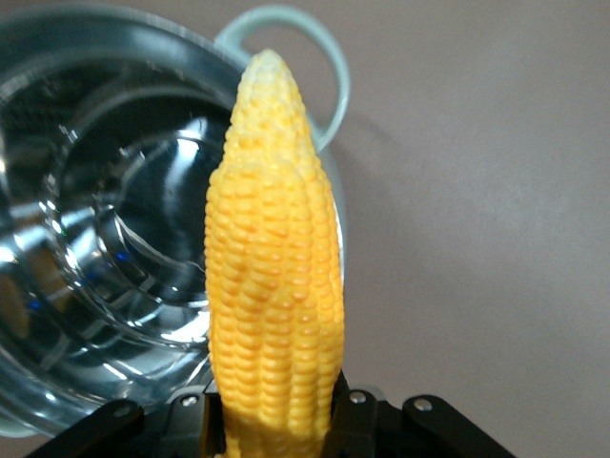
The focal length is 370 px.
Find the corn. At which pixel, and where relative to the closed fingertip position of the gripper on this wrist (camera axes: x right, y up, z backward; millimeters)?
(274,277), offset (2, 47, 65)

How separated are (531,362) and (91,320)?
0.370 metres

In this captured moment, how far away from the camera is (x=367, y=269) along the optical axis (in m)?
0.323

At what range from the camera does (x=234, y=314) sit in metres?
0.104

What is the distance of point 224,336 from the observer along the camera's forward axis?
10.7 centimetres

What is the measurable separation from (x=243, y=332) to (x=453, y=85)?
0.860ft

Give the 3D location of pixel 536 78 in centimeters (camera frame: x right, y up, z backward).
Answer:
(17.4, 11.5, -27.8)

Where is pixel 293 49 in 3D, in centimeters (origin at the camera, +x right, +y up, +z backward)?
(-1.1, 14.0, -28.3)

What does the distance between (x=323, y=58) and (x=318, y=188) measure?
21.7 cm

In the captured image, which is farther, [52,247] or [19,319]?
[52,247]

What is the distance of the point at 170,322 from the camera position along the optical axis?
0.939 feet

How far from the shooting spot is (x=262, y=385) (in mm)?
108

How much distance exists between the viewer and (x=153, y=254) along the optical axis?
28.9cm

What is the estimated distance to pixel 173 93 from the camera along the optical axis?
0.219m

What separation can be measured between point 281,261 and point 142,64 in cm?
16.2

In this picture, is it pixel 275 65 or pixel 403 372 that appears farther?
pixel 403 372

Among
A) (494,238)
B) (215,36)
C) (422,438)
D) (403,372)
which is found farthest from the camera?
(403,372)

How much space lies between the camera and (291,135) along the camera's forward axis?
0.103 meters
